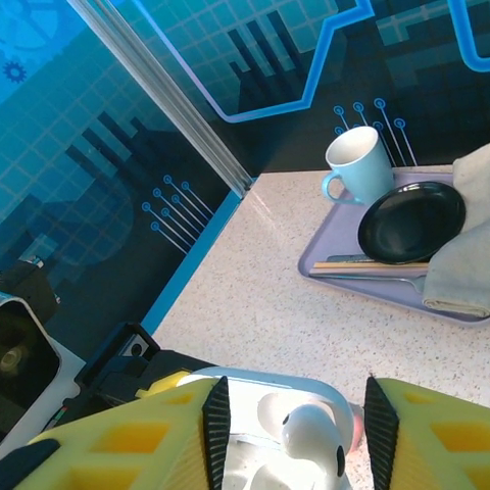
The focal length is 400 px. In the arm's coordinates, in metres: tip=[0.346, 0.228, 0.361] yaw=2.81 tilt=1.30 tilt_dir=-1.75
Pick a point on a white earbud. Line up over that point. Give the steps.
White earbud: at (310, 434)
Where the gripper would land: (344, 435)
Gap right in the picture: about -0.008 m
Gap up in the picture: about 0.001 m
Picture right, in the arm's axes = (cos(yaw), sin(yaw)) = (cos(2.81), sin(2.81)) = (-0.946, 0.326)
Picture up, in the arm's axes = (-sin(yaw), cos(yaw)) = (-0.326, -0.946)
Move = gap right * picture right + gap up * picture up = -0.008 * (-0.946, 0.326) + 0.001 * (-0.326, -0.946) = (0.007, -0.004) m
Goal = tip + move = (0.346, 0.228) + (0.007, -0.004) = (0.353, 0.224) m
Distance to move = sqrt(0.007^2 + (-0.004)^2) = 0.008 m
Already lined up (within 0.02 m)? 0.008 < 0.02, so yes
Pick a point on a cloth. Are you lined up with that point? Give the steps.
Cloth: at (474, 271)
Where the gripper would land: (344, 435)
Gap right in the picture: about 0.057 m
Gap up in the picture: about 0.255 m
Picture right, in the arm's axes = (cos(yaw), sin(yaw)) = (cos(2.81), sin(2.81)) = (-0.946, 0.326)
Picture up, in the arm's axes = (-sin(yaw), cos(yaw)) = (-0.326, -0.946)
Move = gap right * picture right + gap up * picture up = 0.057 * (-0.946, 0.326) + 0.255 * (-0.326, -0.946) = (-0.137, -0.223) m
Goal = tip + move = (0.346, 0.228) + (-0.137, -0.223) = (0.209, 0.005) m
Distance to move = sqrt((-0.137)^2 + (-0.223)^2) = 0.262 m
Lined up (within 0.02 m)? 0.262 >= 0.02, so no
